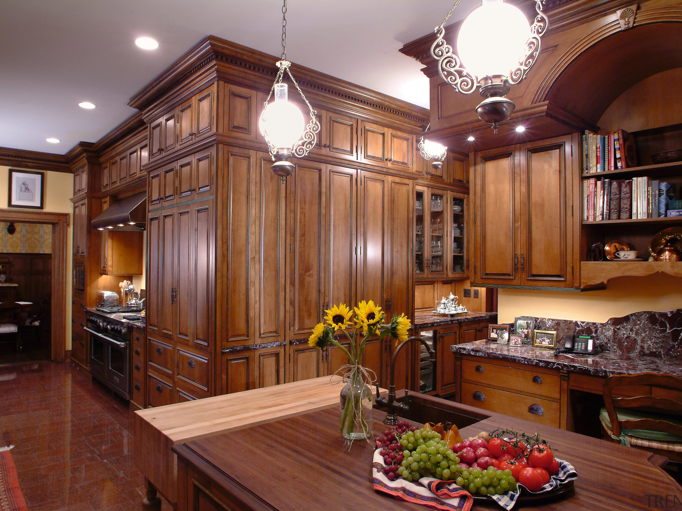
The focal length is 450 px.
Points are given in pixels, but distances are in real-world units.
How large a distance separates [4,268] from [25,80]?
6.43 m

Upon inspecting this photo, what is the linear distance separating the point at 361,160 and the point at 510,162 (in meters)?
1.31

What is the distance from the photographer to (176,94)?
3.83m

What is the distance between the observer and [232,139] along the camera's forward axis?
3.38m

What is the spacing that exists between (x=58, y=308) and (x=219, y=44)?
5462mm

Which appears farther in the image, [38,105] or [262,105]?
[38,105]

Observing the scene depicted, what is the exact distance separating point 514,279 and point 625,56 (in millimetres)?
1627

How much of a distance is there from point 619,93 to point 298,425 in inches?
123

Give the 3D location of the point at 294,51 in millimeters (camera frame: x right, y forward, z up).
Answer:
(-355, 3384, 1555)

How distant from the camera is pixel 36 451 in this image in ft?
11.7

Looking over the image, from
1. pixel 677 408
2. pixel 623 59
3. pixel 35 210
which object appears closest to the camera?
pixel 677 408

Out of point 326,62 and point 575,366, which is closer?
point 575,366

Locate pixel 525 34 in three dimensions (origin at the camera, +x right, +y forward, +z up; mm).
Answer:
(650, 1603, 783)

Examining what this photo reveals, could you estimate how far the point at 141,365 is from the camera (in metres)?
4.34

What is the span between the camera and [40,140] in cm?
586

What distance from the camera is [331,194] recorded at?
3.96m

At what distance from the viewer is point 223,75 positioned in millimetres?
3341

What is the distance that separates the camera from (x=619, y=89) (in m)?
3.14

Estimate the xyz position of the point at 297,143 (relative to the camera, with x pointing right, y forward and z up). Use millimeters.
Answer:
(-232, 2376, 601)

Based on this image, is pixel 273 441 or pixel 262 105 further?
pixel 262 105

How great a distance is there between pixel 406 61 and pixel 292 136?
1.76 metres

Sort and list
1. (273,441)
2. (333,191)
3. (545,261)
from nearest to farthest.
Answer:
(273,441), (545,261), (333,191)

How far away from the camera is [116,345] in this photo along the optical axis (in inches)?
190
